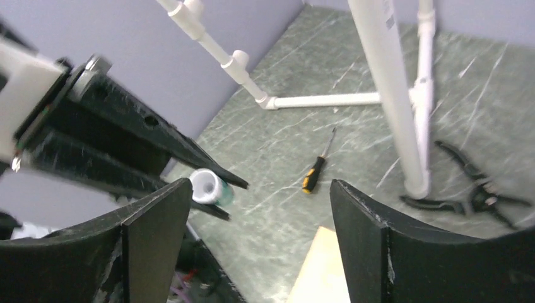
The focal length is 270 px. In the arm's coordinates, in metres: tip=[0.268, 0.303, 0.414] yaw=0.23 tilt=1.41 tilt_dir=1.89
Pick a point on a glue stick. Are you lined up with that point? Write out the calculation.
Glue stick: at (212, 190)
Going straight down, the gripper lands at: (386, 267)
Error right in the picture ≈ -0.044 m
Error up in the picture ≈ 0.008 m
Picture right, in the arm's axes = (cos(yaw), sin(yaw)) = (cos(0.23), sin(0.23)) = (0.974, 0.228)
Picture up, in the arm's axes = (-sin(yaw), cos(yaw)) = (-0.228, 0.974)
Move = error right · picture right + error up · picture up = -0.044 · (0.974, 0.228) + 0.008 · (-0.228, 0.974) = (-0.045, -0.002) m
Target = tip + move = (0.268, 0.303) + (-0.045, -0.002) = (0.223, 0.301) m
Distance to move = √((-0.045)² + (-0.002)²) = 0.045 m
Lined up (within 0.02 m)? 0.045 ≥ 0.02, so no
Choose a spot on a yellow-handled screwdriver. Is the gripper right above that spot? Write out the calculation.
Yellow-handled screwdriver: at (313, 176)
Going straight down, the gripper lands at: (386, 267)
Error right in the picture ≈ -0.105 m
Error up in the picture ≈ 0.177 m
Picture right, in the arm's axes = (cos(yaw), sin(yaw)) = (cos(0.23), sin(0.23)) = (0.974, 0.228)
Picture up, in the arm's axes = (-sin(yaw), cos(yaw)) = (-0.228, 0.974)
Move = error right · picture right + error up · picture up = -0.105 · (0.974, 0.228) + 0.177 · (-0.228, 0.974) = (-0.143, 0.148) m
Target = tip + move = (0.268, 0.303) + (-0.143, 0.148) = (0.125, 0.451) m
Distance to move = √((-0.143)² + 0.148²) = 0.206 m
Lined up (within 0.02 m)? 0.206 ≥ 0.02, so no
